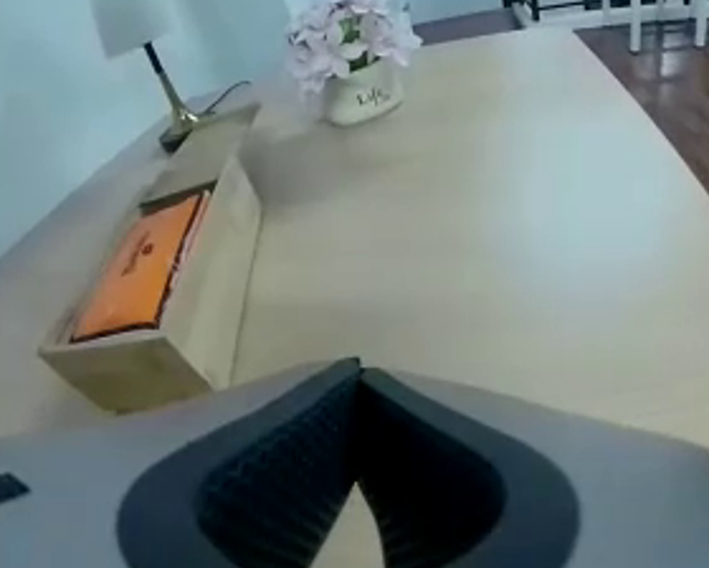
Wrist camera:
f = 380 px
**Question:** I want to know how far the spot at (x=614, y=318) is from the camera. Answer in a sentence.
**Answer:** The photo places the spot at (x=614, y=318) at a depth of 0.225 m.

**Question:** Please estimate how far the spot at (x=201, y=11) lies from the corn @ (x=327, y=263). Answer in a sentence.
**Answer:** I don't see the corn anywhere in the frame.

**Question:** How far is the spot at (x=629, y=318) from where the picture was taken? Answer in a sentence.
**Answer:** The distance from the camera to the spot at (x=629, y=318) is 0.220 m.

**Question:** Measure the straight-line distance from the box @ (x=191, y=305) to the spot at (x=619, y=374). Answer in a sentence.
**Answer:** Between the box @ (x=191, y=305) and the spot at (x=619, y=374), the distance is 0.268 m.

